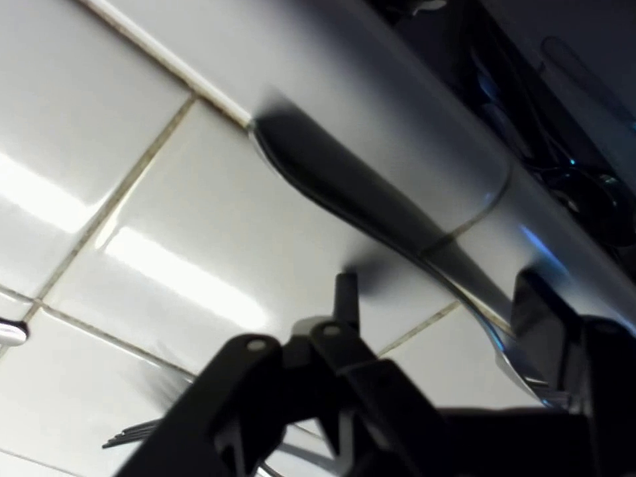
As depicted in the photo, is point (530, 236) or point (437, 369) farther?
point (437, 369)

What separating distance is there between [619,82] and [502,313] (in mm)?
208

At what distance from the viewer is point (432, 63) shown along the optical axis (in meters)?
0.30

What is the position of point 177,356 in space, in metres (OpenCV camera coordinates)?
(-0.054, 0.046, 0.193)

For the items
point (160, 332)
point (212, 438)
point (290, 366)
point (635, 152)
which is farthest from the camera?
point (635, 152)

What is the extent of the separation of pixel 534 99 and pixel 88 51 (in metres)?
0.24

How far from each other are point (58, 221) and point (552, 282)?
161 mm

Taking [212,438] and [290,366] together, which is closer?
[212,438]

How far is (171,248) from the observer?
0.523ft

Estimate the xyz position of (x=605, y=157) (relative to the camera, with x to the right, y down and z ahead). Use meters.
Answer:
(0.178, -0.050, 0.291)

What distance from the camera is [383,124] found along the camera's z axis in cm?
12.9

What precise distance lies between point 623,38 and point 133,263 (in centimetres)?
29.2

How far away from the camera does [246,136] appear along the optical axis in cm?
13.4

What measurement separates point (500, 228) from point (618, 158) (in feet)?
0.70

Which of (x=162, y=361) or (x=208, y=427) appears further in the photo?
(x=162, y=361)

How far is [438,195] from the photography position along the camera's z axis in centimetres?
14.1

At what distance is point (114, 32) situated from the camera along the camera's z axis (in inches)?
4.77

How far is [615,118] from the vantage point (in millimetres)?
302

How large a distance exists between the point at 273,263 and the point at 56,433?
15.0 centimetres

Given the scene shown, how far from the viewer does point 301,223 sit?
15.0cm

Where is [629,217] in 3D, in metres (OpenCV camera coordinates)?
(0.210, -0.014, 0.315)

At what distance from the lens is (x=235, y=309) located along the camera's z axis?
0.575ft

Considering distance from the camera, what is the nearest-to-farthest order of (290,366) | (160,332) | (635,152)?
(290,366) → (160,332) → (635,152)
